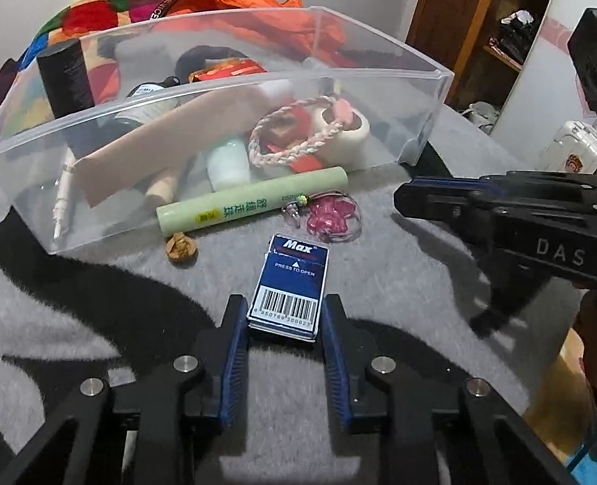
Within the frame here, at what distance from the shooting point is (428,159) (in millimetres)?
224

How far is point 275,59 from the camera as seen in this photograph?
0.261 meters

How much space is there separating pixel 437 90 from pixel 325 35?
0.471ft

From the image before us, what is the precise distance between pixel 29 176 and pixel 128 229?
6.1cm

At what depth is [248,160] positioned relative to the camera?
0.150 meters

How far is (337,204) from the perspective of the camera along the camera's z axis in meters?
0.176

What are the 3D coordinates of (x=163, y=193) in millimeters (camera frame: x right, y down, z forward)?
(-64, -23, 141)

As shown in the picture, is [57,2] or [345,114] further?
[57,2]

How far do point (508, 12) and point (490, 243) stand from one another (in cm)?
159.8

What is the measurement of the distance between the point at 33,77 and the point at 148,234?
0.142m

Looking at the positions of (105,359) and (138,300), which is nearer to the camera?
(105,359)

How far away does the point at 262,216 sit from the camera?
166mm

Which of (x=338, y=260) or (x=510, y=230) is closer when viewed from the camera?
(x=510, y=230)

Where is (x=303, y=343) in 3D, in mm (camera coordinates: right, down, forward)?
(2, 41, 124)

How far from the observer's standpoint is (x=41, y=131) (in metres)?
0.084

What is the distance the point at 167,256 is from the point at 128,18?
0.788 m

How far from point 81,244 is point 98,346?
60 mm

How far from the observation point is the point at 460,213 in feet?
0.428

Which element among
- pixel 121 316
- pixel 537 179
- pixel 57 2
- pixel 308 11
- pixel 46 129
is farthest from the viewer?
pixel 57 2

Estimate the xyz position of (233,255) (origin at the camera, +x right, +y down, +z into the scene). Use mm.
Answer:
(-31, 6, 148)

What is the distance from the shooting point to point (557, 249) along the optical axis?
0.079 m

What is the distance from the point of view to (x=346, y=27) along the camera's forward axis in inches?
8.76

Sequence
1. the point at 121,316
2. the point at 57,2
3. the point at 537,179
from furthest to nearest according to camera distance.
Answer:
the point at 57,2
the point at 537,179
the point at 121,316
